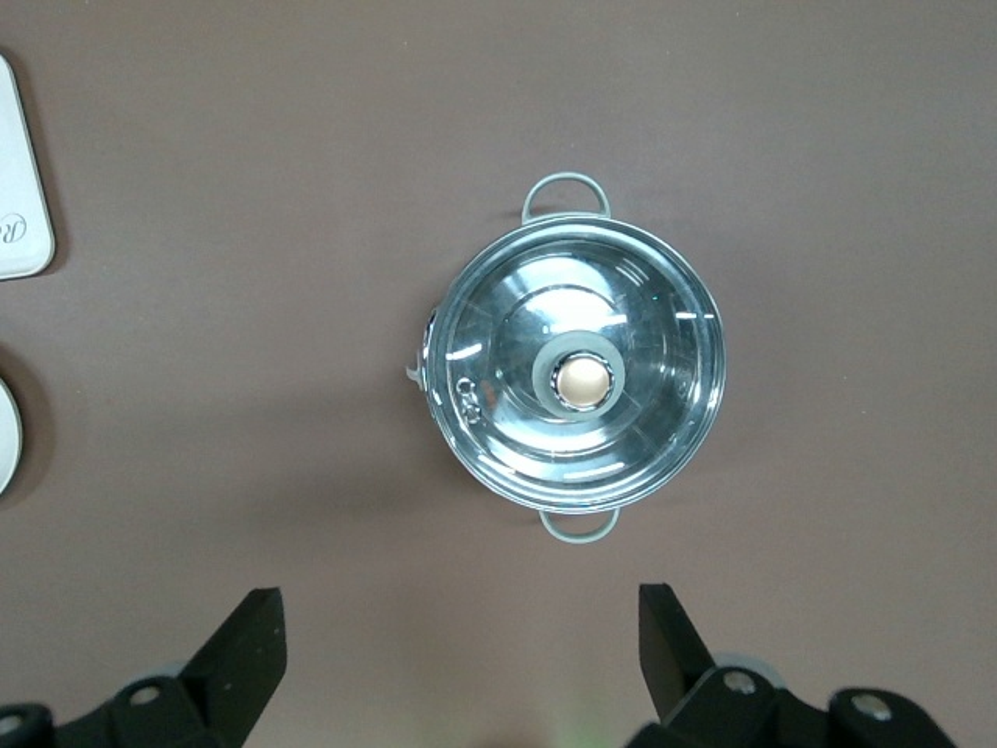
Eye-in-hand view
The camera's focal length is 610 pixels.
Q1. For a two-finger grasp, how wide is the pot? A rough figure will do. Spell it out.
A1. twenty-four centimetres

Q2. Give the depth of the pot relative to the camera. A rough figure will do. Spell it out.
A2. forty-four centimetres

